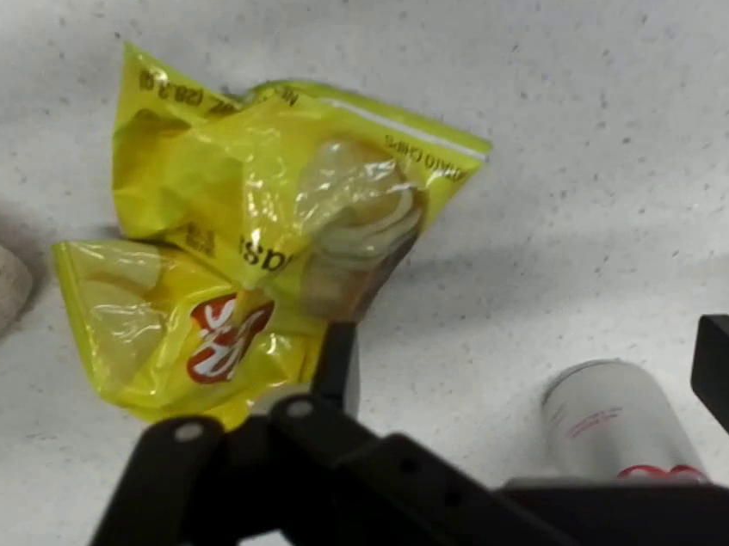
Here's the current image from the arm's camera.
Camera distance of the spot at pixel (110,522)? Report lengths in mm.
Answer:
around 91 mm
What's the distance to the spot at pixel (635,183) from the camera position? Report lengths in mm.
Answer:
around 231 mm
Give the depth of the spot at pixel (645,206) relative to the camera. Report lengths in mm.
Answer:
around 236 mm
Which has the larger depth value, the spot at pixel (427,307) or the spot at pixel (47,528)?
Answer:
the spot at pixel (47,528)
please estimate depth for the spot at pixel (236,247)
Report lengths in mm.
Answer:
around 212 mm
the depth at the spot at pixel (610,444)? Report lengths in mm.
Answer:
around 255 mm
